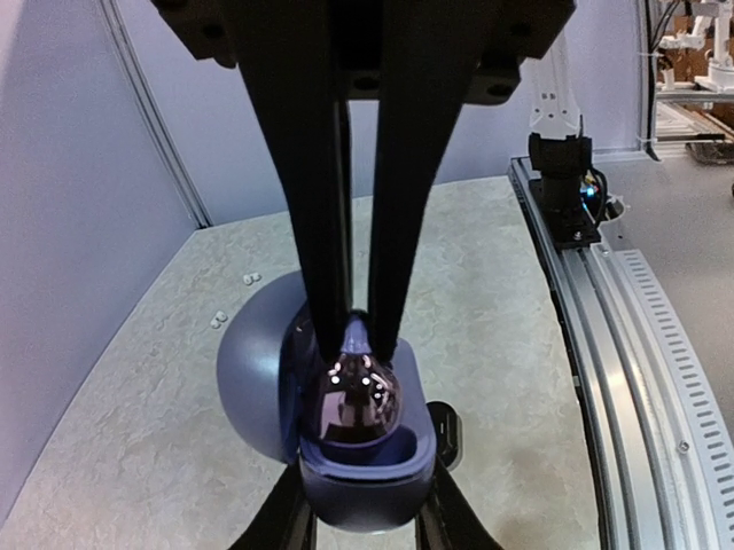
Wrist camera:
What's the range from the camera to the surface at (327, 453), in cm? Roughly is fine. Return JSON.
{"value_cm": 7}
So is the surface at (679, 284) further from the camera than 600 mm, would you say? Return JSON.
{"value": false}
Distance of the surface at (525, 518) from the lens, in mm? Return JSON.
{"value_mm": 243}
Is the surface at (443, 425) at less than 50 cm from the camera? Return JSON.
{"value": true}
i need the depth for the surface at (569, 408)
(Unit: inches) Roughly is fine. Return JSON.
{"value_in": 12}
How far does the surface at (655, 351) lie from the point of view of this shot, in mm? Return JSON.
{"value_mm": 313}
